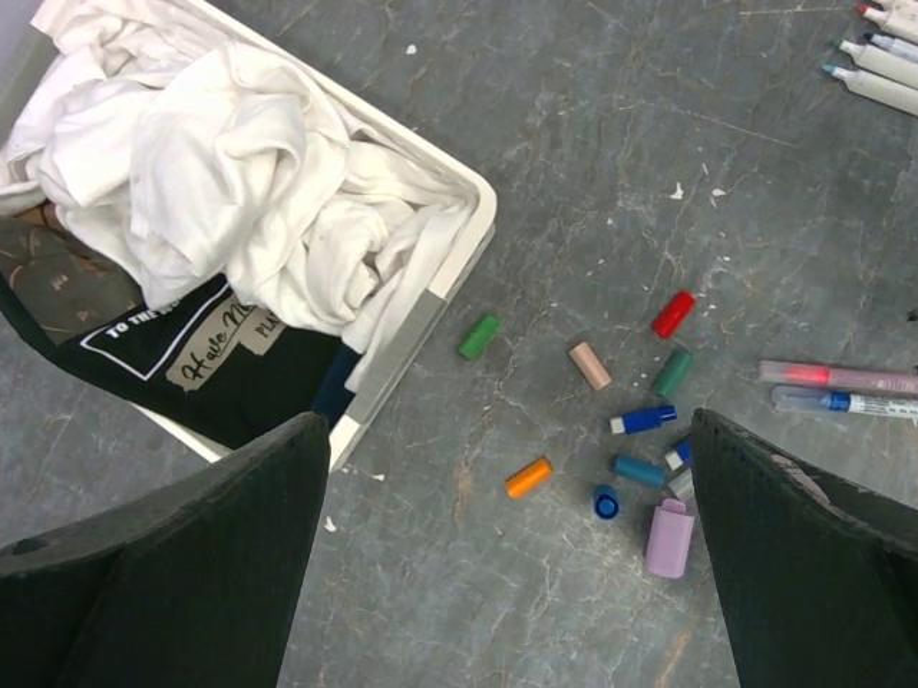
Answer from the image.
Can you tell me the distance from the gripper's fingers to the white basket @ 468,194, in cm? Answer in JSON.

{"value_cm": 21.6}

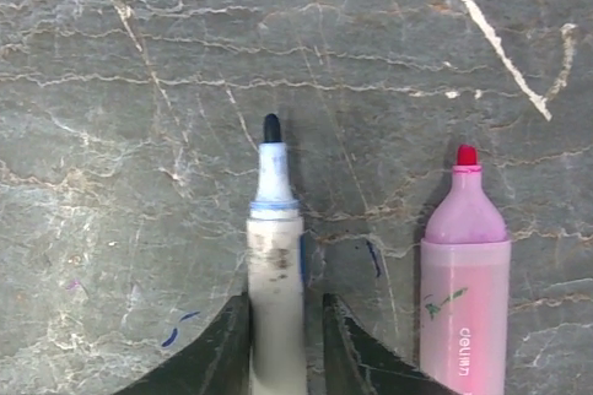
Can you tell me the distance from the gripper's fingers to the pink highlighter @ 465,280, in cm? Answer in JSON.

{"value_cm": 4.9}

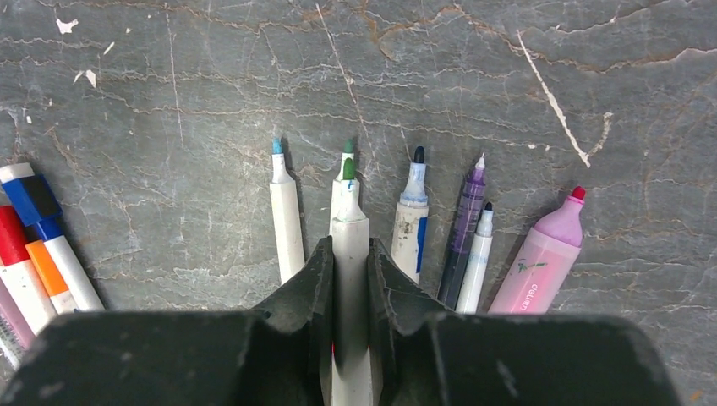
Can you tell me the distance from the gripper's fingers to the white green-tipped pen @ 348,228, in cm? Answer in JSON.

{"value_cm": 2.8}

